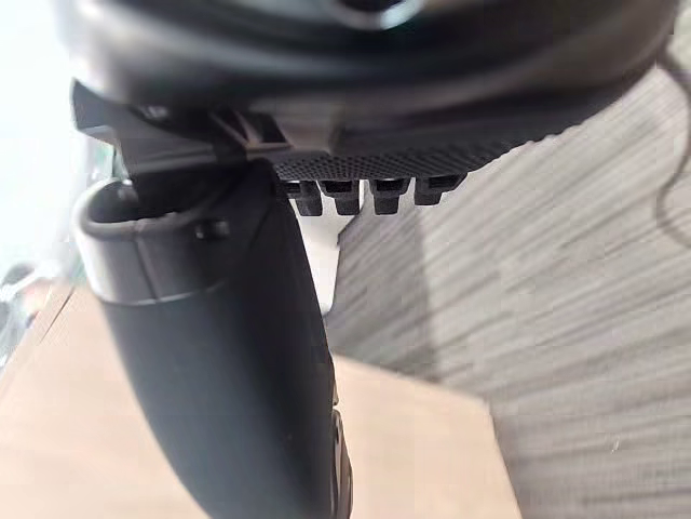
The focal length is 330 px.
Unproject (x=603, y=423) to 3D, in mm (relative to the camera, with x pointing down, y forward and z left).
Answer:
(285, 585, -448)

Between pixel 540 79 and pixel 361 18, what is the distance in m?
0.02

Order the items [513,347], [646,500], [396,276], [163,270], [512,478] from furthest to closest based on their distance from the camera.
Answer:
[396,276] > [513,347] > [512,478] > [646,500] > [163,270]

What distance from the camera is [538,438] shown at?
66.2 cm

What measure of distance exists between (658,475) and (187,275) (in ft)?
2.46

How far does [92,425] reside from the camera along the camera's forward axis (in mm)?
349

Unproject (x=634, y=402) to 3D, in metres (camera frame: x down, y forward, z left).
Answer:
(0.237, 0.557, -0.482)

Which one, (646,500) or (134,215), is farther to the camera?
(646,500)

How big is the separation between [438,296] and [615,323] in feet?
1.55

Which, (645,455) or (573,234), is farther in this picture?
(573,234)

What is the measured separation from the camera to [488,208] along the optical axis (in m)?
1.00

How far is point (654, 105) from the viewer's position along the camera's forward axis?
27.70 inches

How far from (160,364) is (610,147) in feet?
3.25

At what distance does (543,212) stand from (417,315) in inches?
18.84

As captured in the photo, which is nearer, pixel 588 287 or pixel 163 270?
pixel 163 270

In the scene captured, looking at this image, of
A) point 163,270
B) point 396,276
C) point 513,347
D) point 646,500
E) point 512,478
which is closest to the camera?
point 163,270

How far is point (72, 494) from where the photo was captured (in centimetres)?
31.5

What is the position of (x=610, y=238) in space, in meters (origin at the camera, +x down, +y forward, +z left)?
(-0.055, 0.690, -0.543)

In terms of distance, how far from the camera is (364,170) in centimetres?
6.5

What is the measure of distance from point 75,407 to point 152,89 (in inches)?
17.63

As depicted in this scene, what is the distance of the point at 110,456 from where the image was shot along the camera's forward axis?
0.35 meters

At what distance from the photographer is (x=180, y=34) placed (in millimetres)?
36

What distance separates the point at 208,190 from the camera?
0.137 feet
